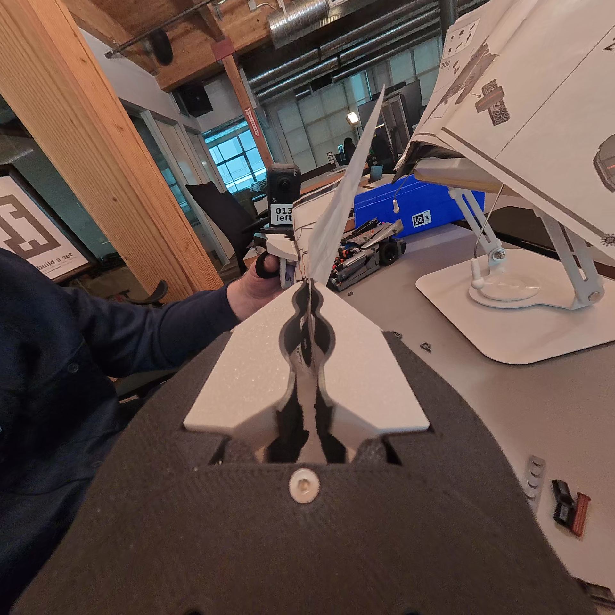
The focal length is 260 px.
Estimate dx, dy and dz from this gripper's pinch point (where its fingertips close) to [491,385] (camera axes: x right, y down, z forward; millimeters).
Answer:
(171, 87, 87)

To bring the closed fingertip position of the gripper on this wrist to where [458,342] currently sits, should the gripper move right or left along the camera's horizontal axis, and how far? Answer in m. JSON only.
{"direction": "right", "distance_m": 0.173}

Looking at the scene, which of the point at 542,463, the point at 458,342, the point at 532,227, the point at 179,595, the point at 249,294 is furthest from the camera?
the point at 532,227

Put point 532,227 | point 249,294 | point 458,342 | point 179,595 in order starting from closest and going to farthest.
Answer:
1. point 179,595
2. point 458,342
3. point 249,294
4. point 532,227

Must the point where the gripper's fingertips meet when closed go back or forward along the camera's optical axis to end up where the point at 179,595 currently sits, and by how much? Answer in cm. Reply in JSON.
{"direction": "back", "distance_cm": 11.5}

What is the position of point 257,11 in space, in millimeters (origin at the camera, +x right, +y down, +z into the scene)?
(-750, -4402, 3835)

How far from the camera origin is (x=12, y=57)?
56.6cm

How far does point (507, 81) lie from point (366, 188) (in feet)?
4.155

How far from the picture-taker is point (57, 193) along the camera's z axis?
307.6 centimetres

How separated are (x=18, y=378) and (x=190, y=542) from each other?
0.401 metres

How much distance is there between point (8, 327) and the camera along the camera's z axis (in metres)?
0.308

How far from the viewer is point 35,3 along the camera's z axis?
554 millimetres

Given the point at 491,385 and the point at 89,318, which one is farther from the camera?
the point at 89,318

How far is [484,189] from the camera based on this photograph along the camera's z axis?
235mm

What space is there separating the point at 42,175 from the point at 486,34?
14.571 feet

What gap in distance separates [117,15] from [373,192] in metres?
4.987

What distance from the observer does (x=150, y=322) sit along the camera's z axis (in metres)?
0.466

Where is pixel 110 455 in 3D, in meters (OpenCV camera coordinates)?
(-0.044, 0.033, 0.058)

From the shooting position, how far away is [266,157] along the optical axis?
4838 mm

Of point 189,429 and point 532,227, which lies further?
point 532,227

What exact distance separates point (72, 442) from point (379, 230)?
23.58 inches

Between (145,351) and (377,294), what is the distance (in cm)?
42.2

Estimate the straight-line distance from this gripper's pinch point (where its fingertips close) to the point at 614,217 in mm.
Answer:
161

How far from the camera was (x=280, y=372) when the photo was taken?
7.8cm

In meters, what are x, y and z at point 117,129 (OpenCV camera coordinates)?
(-0.502, -0.471, 0.683)

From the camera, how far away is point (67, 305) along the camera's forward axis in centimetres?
37.5

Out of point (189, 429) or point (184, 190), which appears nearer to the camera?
point (189, 429)
